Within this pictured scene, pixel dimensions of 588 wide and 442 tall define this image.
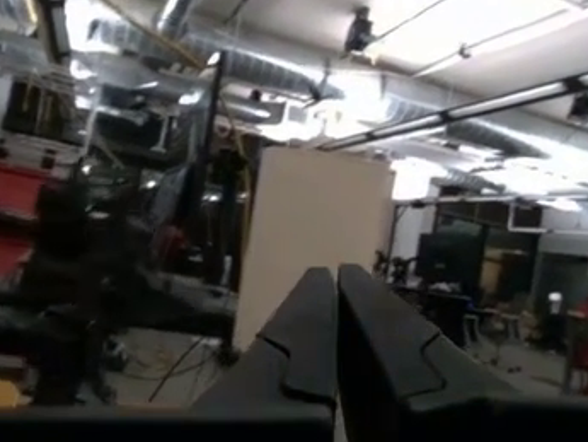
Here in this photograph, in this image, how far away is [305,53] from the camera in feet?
16.306

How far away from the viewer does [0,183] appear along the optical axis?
2673mm

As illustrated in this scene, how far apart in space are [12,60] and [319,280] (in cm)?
480.3

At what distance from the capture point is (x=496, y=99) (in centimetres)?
412.7

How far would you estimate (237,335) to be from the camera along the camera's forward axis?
668 mm

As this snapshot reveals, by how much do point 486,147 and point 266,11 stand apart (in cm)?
256.9

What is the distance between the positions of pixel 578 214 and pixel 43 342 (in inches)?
223.35

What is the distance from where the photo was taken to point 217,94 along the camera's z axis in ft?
4.095

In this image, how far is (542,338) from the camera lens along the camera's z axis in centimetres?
535.0

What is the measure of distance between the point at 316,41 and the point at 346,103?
0.652 m

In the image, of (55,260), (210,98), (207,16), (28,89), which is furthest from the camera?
(207,16)

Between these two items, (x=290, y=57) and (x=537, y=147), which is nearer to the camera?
(x=290, y=57)

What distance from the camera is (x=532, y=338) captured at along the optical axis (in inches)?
211.54

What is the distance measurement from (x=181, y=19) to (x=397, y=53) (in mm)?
1864

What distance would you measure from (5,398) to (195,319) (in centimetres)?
54.1

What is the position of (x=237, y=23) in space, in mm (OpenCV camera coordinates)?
(-489, -1709, 4719)

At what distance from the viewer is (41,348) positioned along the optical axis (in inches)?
27.33

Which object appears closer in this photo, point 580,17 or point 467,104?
point 580,17

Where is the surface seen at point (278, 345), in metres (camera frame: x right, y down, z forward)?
(-0.002, 0.016, 0.073)

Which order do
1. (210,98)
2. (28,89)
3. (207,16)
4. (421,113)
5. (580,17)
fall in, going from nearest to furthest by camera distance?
(210,98)
(580,17)
(28,89)
(207,16)
(421,113)

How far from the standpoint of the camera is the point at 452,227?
5400mm

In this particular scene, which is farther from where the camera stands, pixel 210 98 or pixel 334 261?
pixel 210 98

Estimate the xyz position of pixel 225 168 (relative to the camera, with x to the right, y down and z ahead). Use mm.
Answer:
(-181, -140, 1458)
